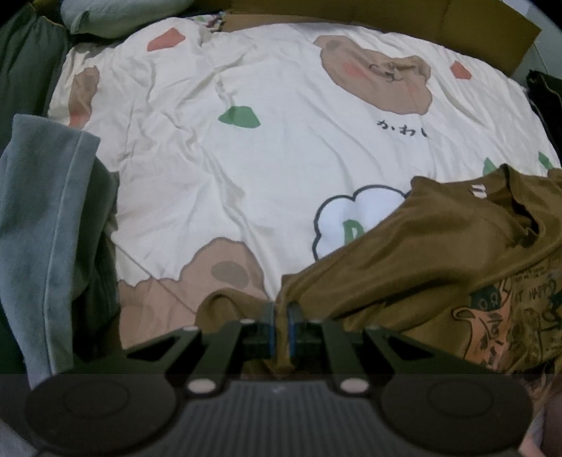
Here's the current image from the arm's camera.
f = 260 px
> From the spot at x=237, y=68, how far is the spot at x=266, y=66?
[A] 4.0 cm
[B] 7.1 cm
A
> From the spot at x=371, y=155, how far is the spot at x=206, y=277?
[A] 30.8 cm
[B] 46.6 cm
[C] 13.5 cm
[D] 20.4 cm
D
> From the spot at x=446, y=282, how far is the spot at x=356, y=161?
[A] 22.1 cm
[B] 14.7 cm
[C] 33.1 cm
B
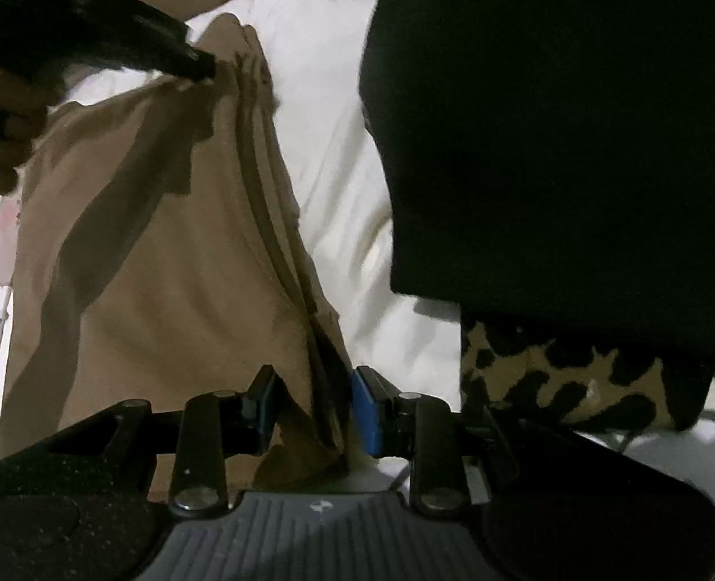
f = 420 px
> From the spot at x=448, y=458, how far is the spot at x=41, y=3?
[A] 22.4 cm
[B] 34.2 cm
[C] 52.2 cm
A
> From the spot at x=208, y=152, how far is the spot at x=173, y=331?
[A] 36.5 cm
[B] 8.7 cm
[C] 17.8 cm
B
> From the spot at x=557, y=387, how far is the spot at x=235, y=192?
[A] 3.4 cm
[B] 6.9 cm
[C] 28.7 cm
[D] 14.1 cm
D
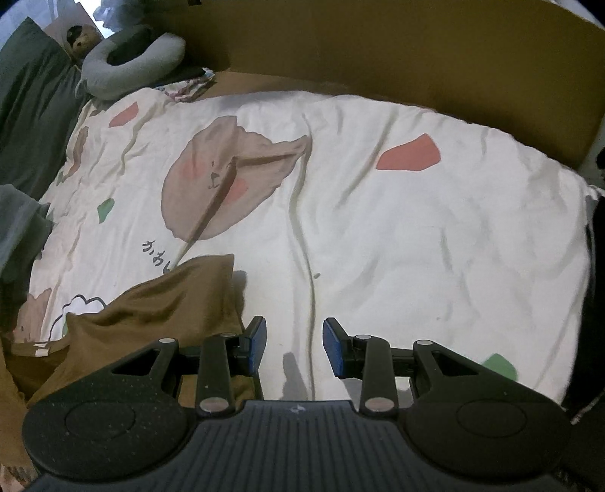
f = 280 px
> From the spot at x=437, y=248, how far is the spot at x=325, y=47?
[A] 110.1 cm
[B] 64.8 cm
[C] 38.1 cm
C
> From the spot at x=481, y=111, how far is the spot at x=495, y=281?
[A] 24.0 cm
[B] 49.7 cm
A
> From the spot at x=511, y=188, how far is the spot at x=152, y=99?
[A] 33.6 cm
[B] 63.6 cm
B
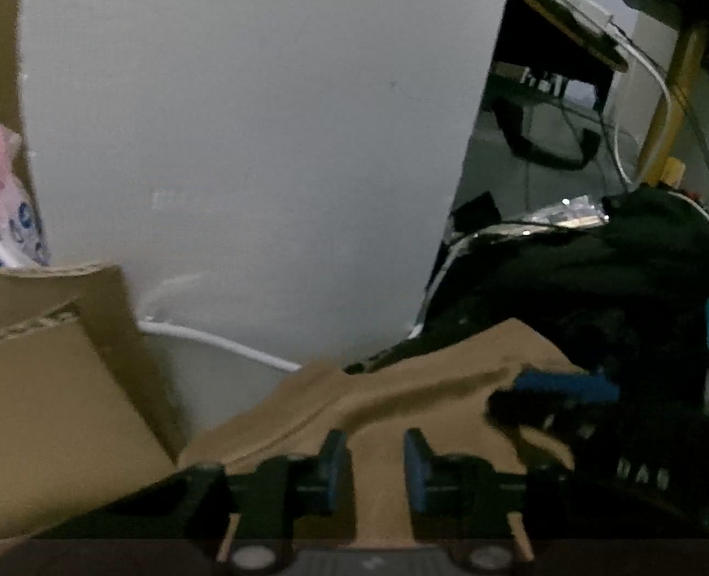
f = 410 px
> From the spot at x=417, y=171, how far is the spot at x=179, y=274?
[A] 7.3 cm
[B] 26.9 cm
[C] 3.8 cm
[D] 14.0 cm
D
> From the spot at x=108, y=185, how far is the spot at x=560, y=149?
[A] 114.9 cm
[B] 53.0 cm
[C] 249.1 cm
B
> From the spot at x=410, y=278, how far is the spot at x=476, y=163?
[A] 12.7 cm
[B] 26.4 cm
B
